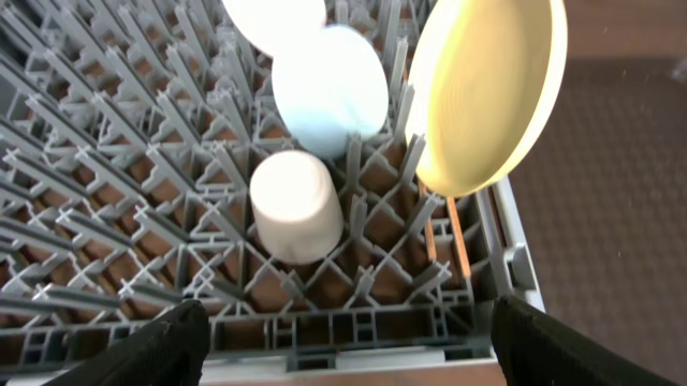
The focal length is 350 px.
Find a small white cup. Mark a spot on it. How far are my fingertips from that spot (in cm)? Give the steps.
Where the fingertips would meet: pixel (342, 316), depth: about 9.5 cm
Small white cup: pixel (294, 199), depth: about 23.9 cm
Forward = object depth - fingertip depth = 23.9 - 9.5 = 14.4 cm
Right of the fingertips: about -3.4 cm
Down from the fingertips: about -2.9 cm
Distance = sqrt(forward^2 + right^2 + down^2) = sqrt(14.4^2 + (-3.4)^2 + (-2.9)^2) = 15.1 cm
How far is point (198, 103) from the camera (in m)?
0.382
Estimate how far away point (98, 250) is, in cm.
33.0
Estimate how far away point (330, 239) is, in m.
0.290
